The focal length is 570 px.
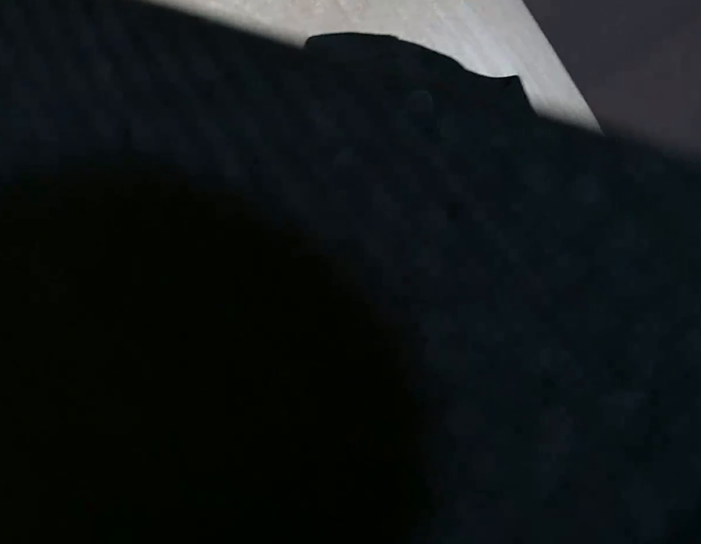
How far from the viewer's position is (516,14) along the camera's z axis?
0.864 ft

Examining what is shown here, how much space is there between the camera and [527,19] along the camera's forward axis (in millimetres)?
268

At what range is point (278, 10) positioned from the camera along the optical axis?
169 millimetres

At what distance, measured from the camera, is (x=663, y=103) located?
0.699 m

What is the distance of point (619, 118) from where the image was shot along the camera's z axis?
0.747 meters

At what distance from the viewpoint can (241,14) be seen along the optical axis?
0.159 m

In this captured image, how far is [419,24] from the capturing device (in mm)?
210

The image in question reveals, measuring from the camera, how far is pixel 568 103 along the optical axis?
261mm
